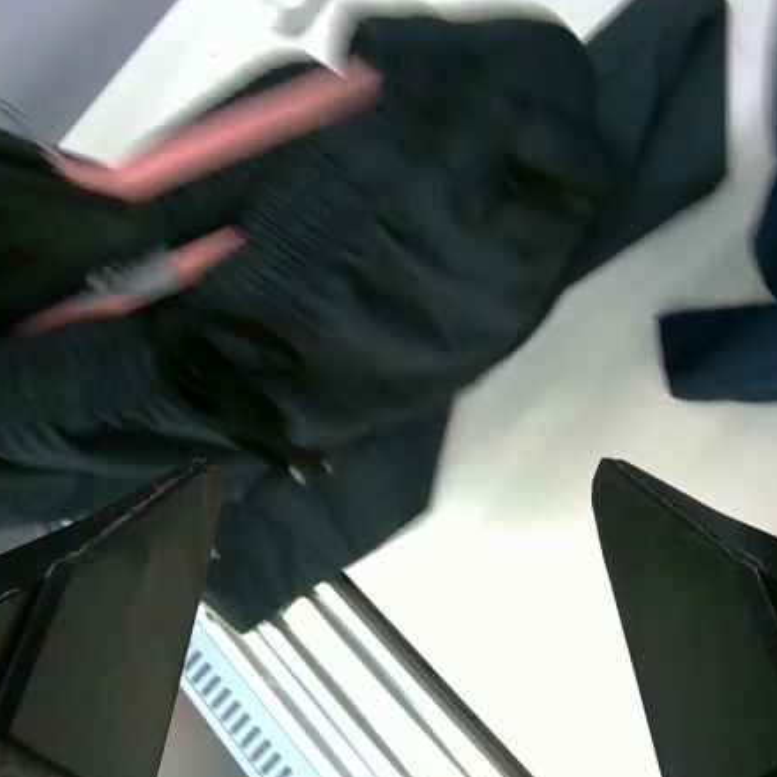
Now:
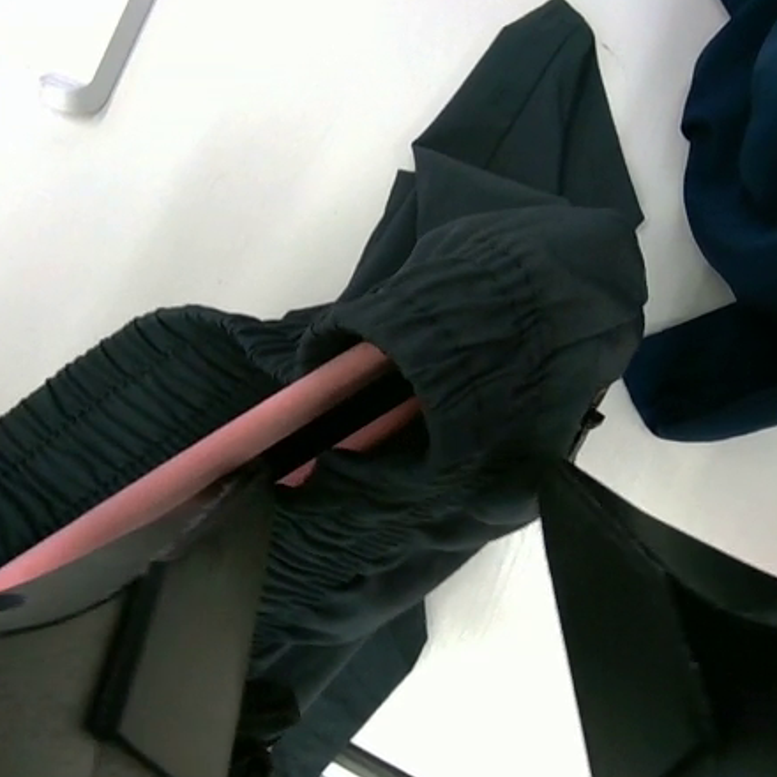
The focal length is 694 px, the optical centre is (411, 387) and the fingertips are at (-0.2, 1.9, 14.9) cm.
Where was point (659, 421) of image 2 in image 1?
[678, 386]
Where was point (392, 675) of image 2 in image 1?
[390, 522]
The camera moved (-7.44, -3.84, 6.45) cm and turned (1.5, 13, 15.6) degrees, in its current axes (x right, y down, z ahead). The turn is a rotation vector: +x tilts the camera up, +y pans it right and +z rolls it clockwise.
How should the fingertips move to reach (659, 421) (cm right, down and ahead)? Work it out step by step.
Match in image 1: (678, 386)
Lens distortion: small
With the camera's turn undone = (678, 386) rotated by (-1.5, -13, -15.6) degrees = (504, 357)
Parallax in x = 504 - 659 = -155 px
Pixels from centre = 504 - 411 = 93 px
Depth = (focal length * move right - pixels from centre * move ahead) / parallax = (694 * (-7.44) - 93 * 6.45) / (-155) = (-5163.36 - 599.85) / (-155) = -5763.21 / (-155) = 37.2 cm
Right of the camera = (x - centre x) * depth / focal length = (659 - 411) * 37.2 / 694 = 13.3 cm
Down from the camera = (y - centre y) * depth / focal length = (421 - 387) * 37.2 / 694 = 1.8 cm
From the fingertips = (right, down, depth) - fingertips = (13.3, 1.8, 37.2) - (-0.2, 1.9, 14.9) = (13.5, -0.1, 22.3) cm
Is that point where the fingertips would close? no
